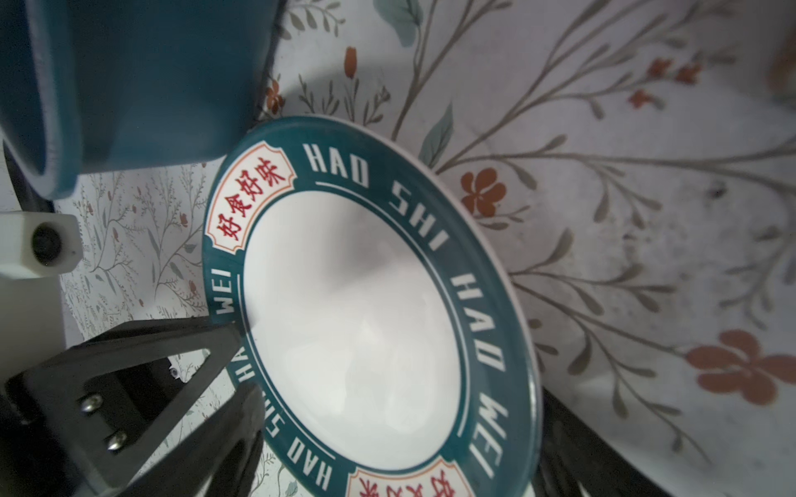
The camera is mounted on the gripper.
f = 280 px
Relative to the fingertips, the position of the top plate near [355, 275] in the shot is higher.
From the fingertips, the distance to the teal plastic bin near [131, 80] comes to 12 centimetres.
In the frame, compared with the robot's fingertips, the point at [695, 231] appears higher.
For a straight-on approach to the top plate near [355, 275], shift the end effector 2 centimetres to the left and 2 centimetres up.
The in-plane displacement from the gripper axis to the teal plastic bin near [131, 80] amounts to 7 centimetres to the left and 9 centimetres up.
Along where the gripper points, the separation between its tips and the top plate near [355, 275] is 4 centimetres.
